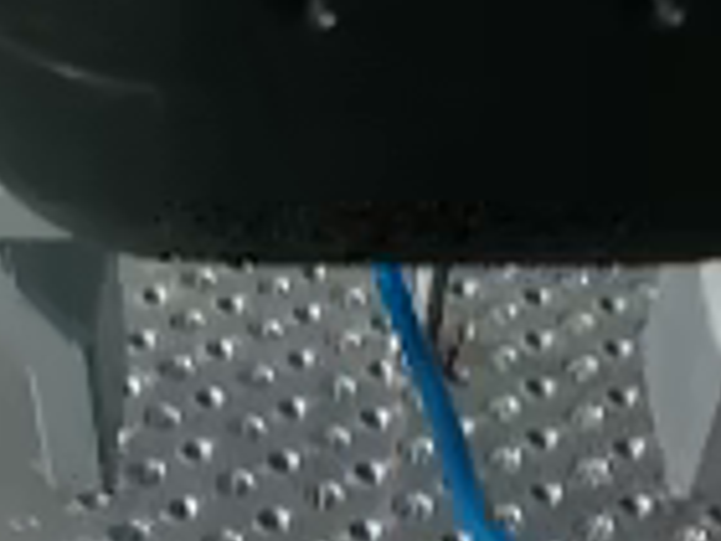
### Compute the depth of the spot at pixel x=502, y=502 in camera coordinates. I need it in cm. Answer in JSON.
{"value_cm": 35.1}

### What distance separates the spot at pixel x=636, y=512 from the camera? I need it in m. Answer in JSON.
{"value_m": 0.357}

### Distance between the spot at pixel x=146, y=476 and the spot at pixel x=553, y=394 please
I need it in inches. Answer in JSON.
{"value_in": 4.1}

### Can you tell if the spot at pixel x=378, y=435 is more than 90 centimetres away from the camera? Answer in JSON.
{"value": false}

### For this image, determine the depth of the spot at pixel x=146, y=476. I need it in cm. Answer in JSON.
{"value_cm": 35.0}

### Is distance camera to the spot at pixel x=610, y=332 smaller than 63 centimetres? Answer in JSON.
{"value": true}

